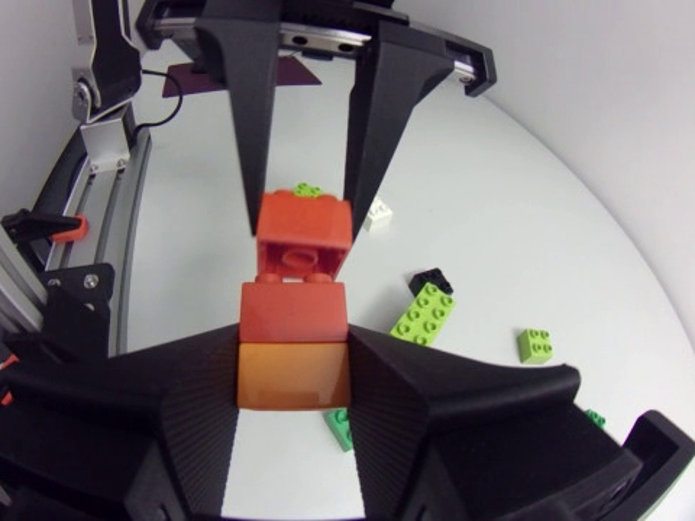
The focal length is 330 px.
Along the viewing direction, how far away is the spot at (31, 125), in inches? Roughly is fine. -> Approximately 40 in
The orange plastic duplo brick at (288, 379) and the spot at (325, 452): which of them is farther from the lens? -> The spot at (325, 452)
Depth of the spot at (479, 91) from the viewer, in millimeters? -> Approximately 137 mm
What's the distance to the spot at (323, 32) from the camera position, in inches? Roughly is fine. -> Approximately 4 in
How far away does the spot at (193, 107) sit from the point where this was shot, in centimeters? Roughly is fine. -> Approximately 51 cm
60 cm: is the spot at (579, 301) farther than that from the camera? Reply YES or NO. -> NO
